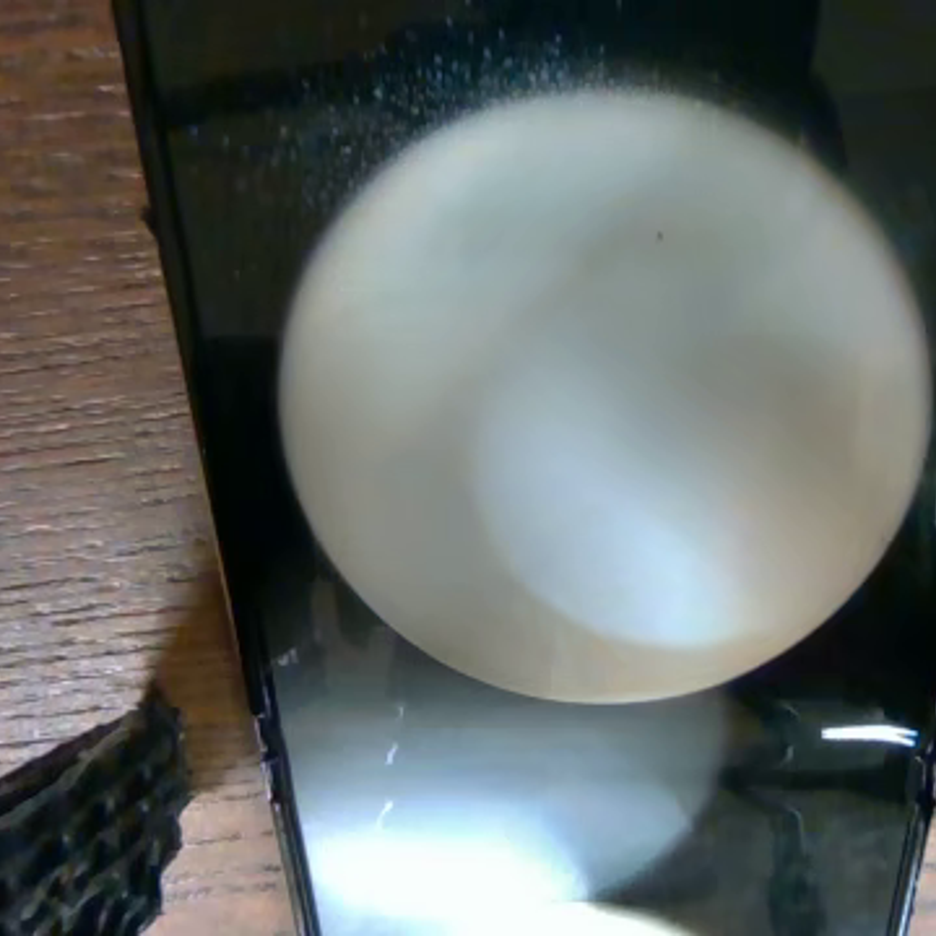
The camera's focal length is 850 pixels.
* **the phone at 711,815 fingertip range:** 17 millimetres
